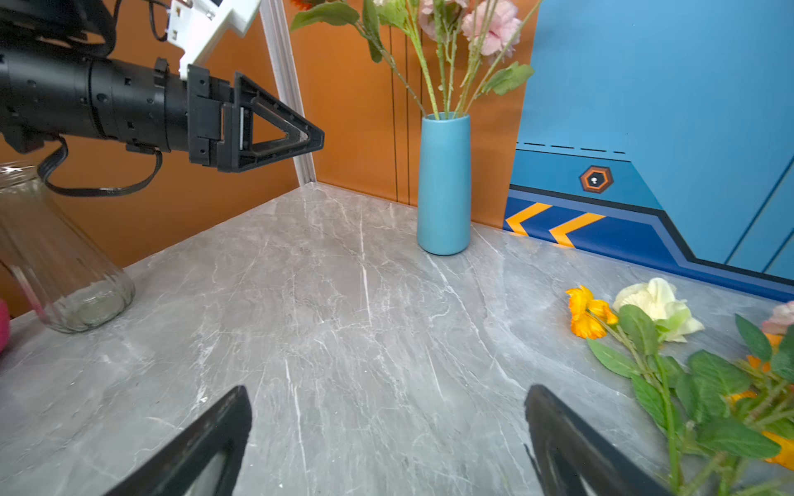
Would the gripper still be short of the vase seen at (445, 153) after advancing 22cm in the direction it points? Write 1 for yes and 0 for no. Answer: 1
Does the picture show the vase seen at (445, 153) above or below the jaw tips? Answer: above
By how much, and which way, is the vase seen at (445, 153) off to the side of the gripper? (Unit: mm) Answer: 92 right
